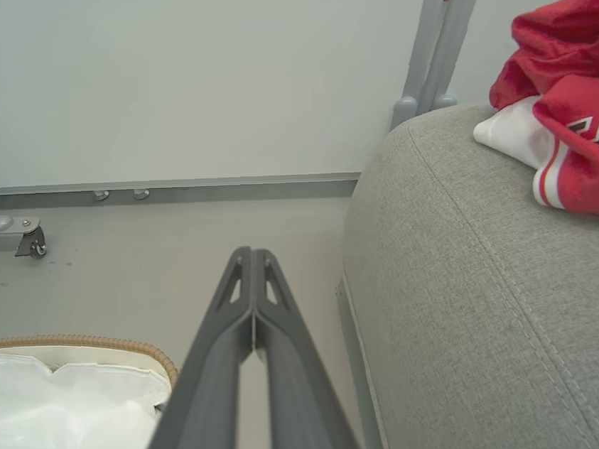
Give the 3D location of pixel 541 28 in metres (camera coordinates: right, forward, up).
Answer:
(0.178, 0.284, 0.145)

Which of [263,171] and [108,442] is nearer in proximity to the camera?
[108,442]

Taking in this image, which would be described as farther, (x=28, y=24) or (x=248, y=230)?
(x=248, y=230)

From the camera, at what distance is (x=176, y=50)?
559mm

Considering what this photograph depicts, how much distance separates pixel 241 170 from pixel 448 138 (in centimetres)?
46.0

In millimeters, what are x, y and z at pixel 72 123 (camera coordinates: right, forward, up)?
(-438, 615, 198)

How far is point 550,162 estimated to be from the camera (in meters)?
0.268

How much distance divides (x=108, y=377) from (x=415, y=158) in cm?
43.4

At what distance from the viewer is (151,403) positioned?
404 millimetres

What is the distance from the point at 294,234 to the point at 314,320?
0.200 meters

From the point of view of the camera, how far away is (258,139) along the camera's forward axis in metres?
0.690

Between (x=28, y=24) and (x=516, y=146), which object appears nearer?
(x=516, y=146)

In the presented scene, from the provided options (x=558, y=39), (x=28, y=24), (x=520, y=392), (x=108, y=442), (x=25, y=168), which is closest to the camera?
(x=520, y=392)

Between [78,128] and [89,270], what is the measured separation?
0.283 meters

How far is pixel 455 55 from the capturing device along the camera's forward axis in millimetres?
630

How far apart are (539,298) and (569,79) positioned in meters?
0.153

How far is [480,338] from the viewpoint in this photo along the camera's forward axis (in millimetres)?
241

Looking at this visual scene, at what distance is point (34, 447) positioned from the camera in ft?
1.195

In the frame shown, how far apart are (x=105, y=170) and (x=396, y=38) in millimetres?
606

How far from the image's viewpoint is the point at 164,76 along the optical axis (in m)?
0.584

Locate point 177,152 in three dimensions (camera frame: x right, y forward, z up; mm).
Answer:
(-247, 689, 148)

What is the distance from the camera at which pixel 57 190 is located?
0.715 metres

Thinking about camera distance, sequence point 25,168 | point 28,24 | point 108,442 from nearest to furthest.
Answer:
point 108,442 < point 28,24 < point 25,168
